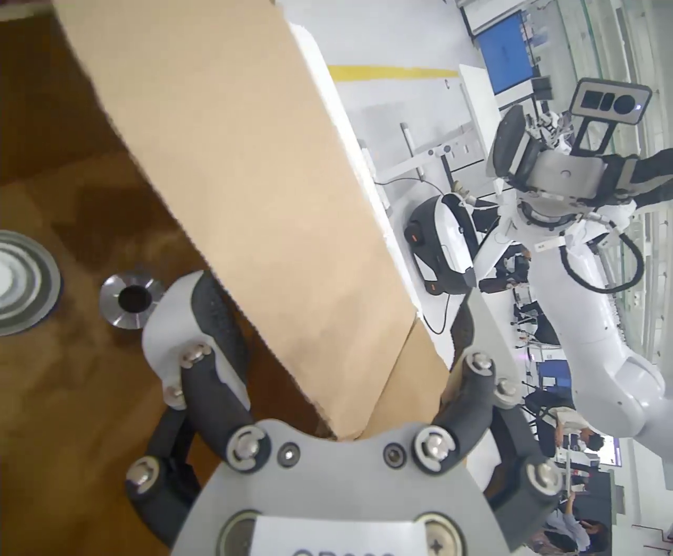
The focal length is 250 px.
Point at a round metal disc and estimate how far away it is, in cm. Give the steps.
Position in the image: (129, 296)
Edge pixels: (112, 324), (142, 273)
Span in the image = sqrt((142 - 112)**2 + (324 - 273)**2) = 59 px
True span ~ 3.6 cm
Depth = focal length * true span / span in the image = 250 * 3.6 / 59 = 15.3 cm
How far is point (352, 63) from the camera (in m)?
1.602
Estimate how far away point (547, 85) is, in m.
3.548
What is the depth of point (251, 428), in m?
0.060
